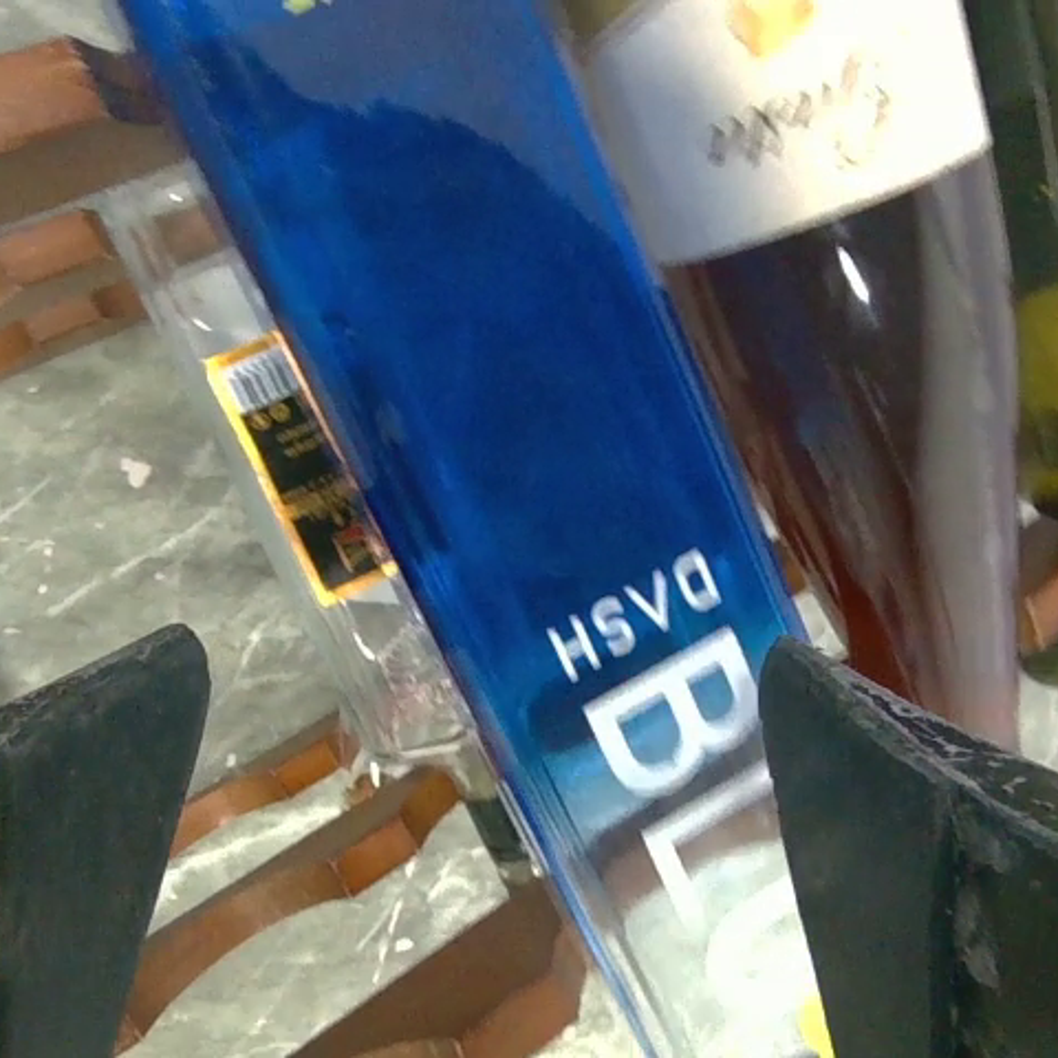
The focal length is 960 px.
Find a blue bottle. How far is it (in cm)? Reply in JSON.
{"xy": [382, 122], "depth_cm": 13.7}
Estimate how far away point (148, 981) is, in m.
0.29
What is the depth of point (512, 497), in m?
0.15
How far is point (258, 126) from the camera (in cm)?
13.4
